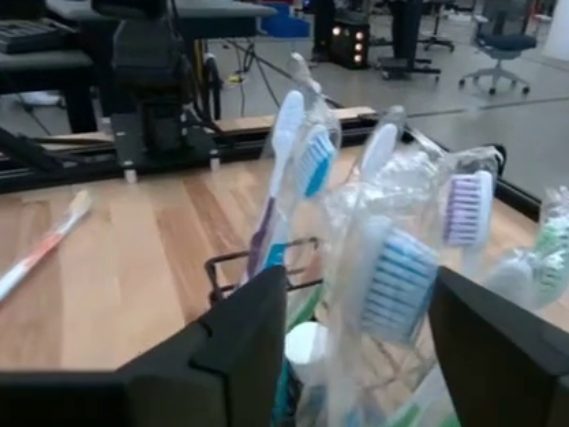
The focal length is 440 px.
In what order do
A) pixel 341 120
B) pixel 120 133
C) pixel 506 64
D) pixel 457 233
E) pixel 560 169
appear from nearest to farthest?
pixel 457 233, pixel 120 133, pixel 341 120, pixel 560 169, pixel 506 64

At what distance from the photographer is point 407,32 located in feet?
14.73

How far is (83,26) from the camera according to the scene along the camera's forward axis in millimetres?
870

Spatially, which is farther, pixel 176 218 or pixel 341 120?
pixel 341 120

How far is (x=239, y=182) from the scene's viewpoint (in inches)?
22.34

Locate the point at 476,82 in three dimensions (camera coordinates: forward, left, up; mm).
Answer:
(4625, -2085, 1419)

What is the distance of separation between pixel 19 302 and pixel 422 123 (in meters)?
3.47

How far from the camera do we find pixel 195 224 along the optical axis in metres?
0.48

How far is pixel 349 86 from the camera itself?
4348mm

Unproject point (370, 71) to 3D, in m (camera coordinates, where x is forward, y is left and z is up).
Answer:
(4.913, -0.974, 1.602)

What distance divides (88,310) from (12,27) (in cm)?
83.9

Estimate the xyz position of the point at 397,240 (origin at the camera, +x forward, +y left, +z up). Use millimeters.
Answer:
(101, -26, -6)

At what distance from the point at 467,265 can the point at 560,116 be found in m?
4.36

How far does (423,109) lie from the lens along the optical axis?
3.76 meters

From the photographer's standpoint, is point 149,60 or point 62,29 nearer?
point 149,60

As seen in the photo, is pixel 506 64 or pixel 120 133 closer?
pixel 120 133

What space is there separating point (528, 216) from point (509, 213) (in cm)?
2.2

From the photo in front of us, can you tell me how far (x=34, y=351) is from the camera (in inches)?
12.90

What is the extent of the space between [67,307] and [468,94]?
4519 millimetres

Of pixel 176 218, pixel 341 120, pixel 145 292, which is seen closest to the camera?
pixel 145 292

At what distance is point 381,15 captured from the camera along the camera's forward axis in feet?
17.12

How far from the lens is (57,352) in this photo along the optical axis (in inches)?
12.85

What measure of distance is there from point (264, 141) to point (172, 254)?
27.8cm
